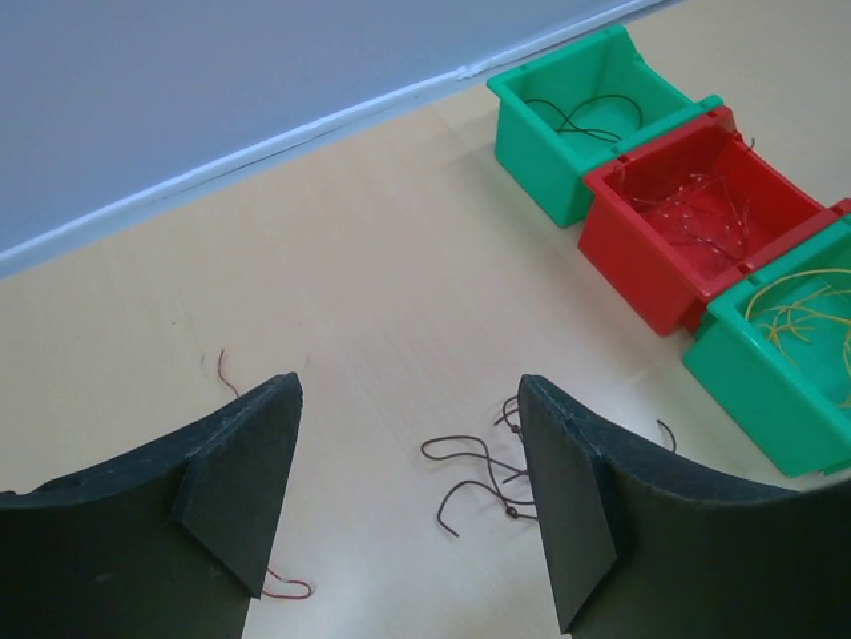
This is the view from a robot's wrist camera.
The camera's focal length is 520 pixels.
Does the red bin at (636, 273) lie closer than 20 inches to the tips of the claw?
Yes.

